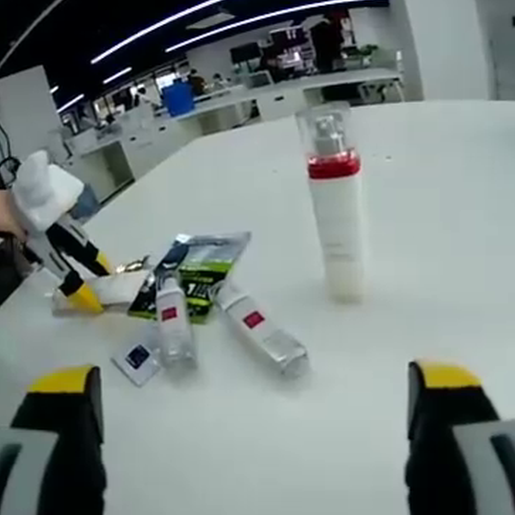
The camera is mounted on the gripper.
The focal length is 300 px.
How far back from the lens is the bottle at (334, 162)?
Roughly 19.3 centimeters from the viewpoint.
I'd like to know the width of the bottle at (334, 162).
Just about 3.5 centimeters.
